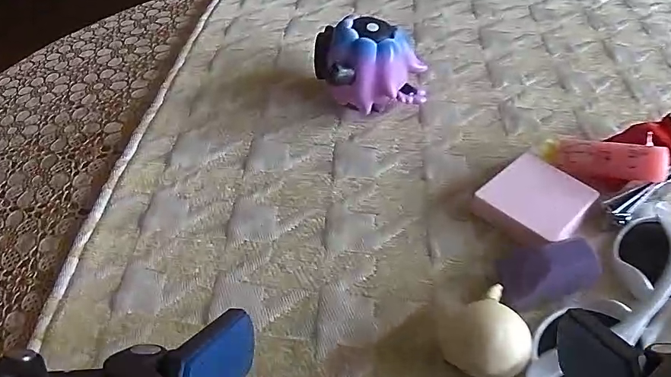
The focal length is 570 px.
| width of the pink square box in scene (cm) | 4.4 |
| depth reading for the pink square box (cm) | 24.5 |
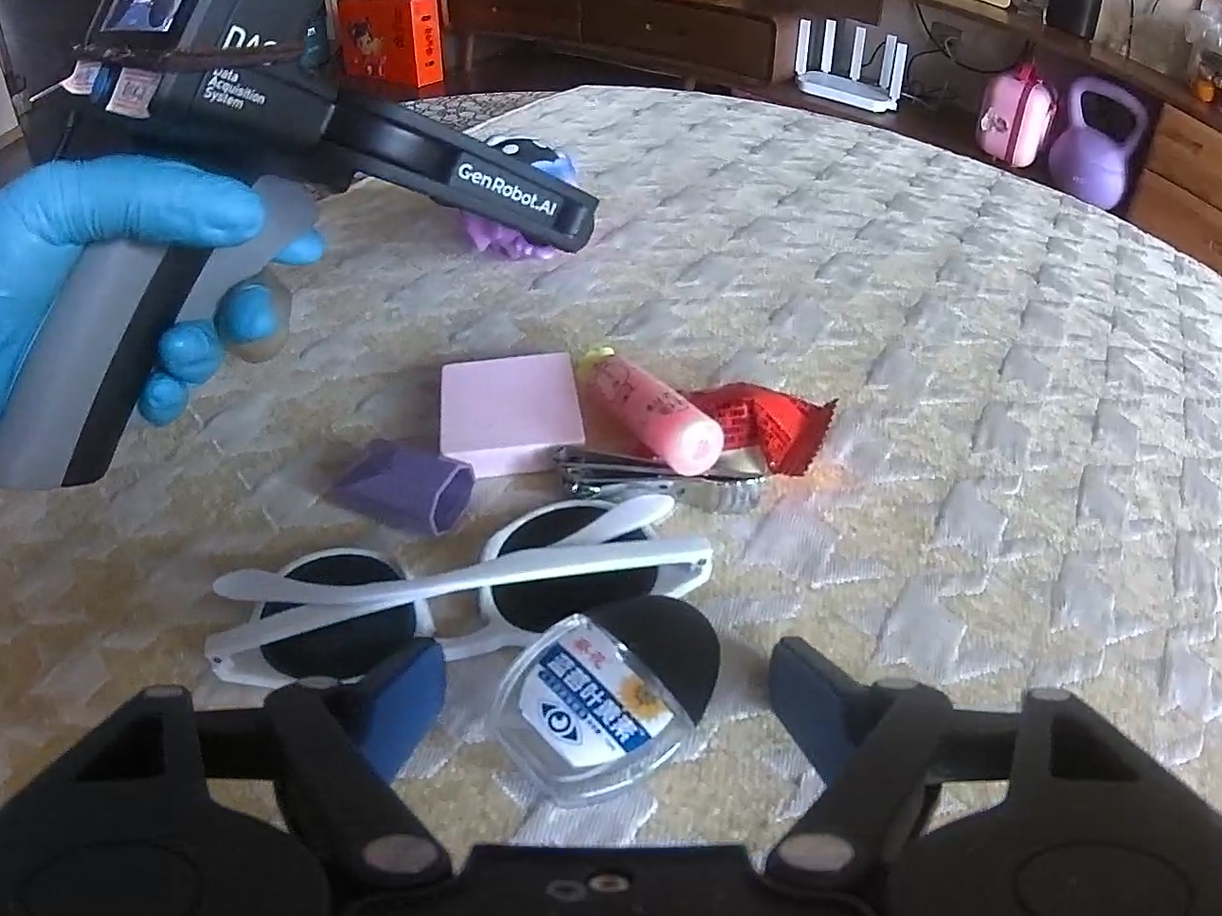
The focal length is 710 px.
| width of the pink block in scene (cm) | 4.2 |
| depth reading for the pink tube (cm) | 18.5 |
